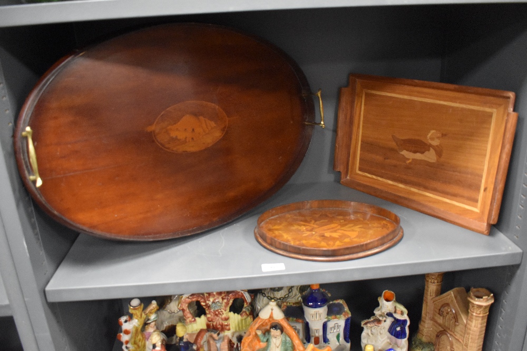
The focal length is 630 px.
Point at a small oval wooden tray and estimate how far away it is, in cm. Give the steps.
Location: (328, 229)
Opposite edges: (254, 230), (402, 229)
Span in pixels = √((402 − 254)² + (230 − 229)²) = 148 px
Real span ≈ 30.4 cm
Depth = focal length × real span / span in pixels = 630 × 30.4 / 148 = 129.4 cm
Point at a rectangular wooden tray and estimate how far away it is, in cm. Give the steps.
Location: (427, 145)
Opposite edges: (339, 117), (506, 172)
Span in pixels = √((506 − 339)² + (172 − 117)²) = 176 px
Real span ≈ 37.3 cm
Depth = focal length × real span / span in pixels = 630 × 37.3 / 176 = 133.5 cm
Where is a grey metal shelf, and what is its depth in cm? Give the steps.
Location: (248, 256)
Opposite edges: (52, 278), (510, 241)
Span in pixels = √((510 − 52)² + (278 − 241)²) = 459 px
Real span ≈ 88.2 cm
Depth = focal length × real span / span in pixels = 630 × 88.2 / 459 = 121.1 cm
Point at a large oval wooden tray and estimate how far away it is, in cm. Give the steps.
Location: (164, 131)
Opposite edges: (18, 162), (311, 99)
Span in pixels = √((311 − 18)² + (162 − 99)²) = 300 px
Real span ≈ 57.6 cm
Depth = focal length × real span / span in pixels = 630 × 57.6 / 300 = 121.0 cm
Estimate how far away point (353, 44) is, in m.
1.43
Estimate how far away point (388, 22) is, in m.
1.43
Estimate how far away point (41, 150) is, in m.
1.09
